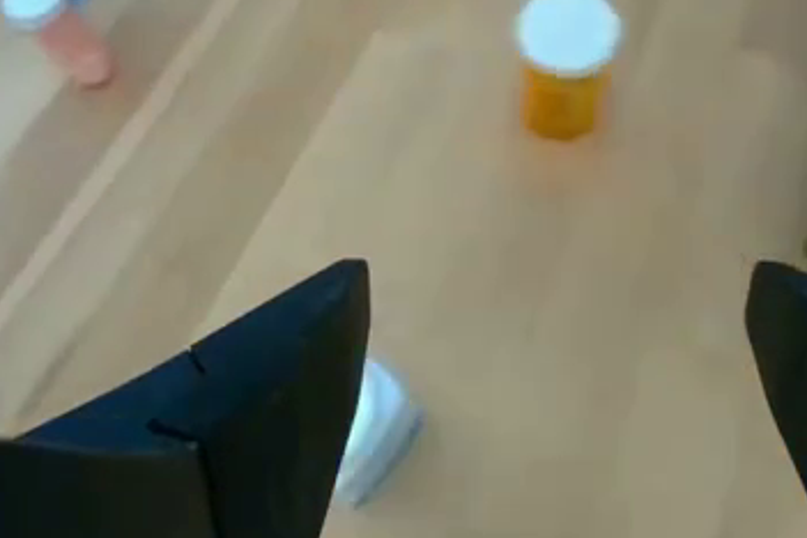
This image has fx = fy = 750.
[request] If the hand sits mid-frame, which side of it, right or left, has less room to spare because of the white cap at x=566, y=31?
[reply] right
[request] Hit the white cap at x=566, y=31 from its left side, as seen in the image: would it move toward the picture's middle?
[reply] no
